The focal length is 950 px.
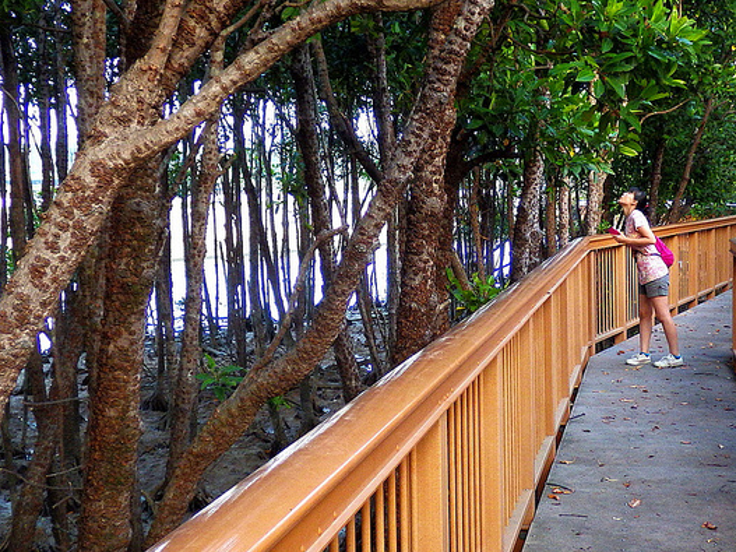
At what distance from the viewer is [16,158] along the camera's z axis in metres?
7.23

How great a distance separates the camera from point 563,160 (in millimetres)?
6548

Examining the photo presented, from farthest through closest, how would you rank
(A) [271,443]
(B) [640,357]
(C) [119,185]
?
(A) [271,443], (B) [640,357], (C) [119,185]

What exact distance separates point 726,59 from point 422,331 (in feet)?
36.8

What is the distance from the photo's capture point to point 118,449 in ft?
14.4

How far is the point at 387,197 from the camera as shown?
5.16 metres

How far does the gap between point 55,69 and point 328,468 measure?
8.87 metres

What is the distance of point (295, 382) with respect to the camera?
500 cm

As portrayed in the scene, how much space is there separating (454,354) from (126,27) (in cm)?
244

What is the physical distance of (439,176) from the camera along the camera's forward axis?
5.98 meters

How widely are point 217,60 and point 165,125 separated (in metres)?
0.92

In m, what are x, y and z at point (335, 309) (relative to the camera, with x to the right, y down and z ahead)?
(-0.17, 0.17, 4.95)

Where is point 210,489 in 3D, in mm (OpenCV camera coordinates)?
(-1765, 2394, 10676)

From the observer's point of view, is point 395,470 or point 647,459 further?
point 647,459

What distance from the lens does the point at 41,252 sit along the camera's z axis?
3112 millimetres

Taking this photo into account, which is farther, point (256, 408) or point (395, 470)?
point (256, 408)

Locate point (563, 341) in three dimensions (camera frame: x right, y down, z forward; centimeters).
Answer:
(120, 40, 579)

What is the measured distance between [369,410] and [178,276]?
103 ft

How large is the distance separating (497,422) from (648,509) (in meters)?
1.60

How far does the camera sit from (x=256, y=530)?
4.01ft

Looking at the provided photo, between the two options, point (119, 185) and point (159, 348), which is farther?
point (159, 348)

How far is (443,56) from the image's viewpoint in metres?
5.40

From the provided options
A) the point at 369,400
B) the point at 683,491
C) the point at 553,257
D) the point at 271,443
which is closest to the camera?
the point at 369,400
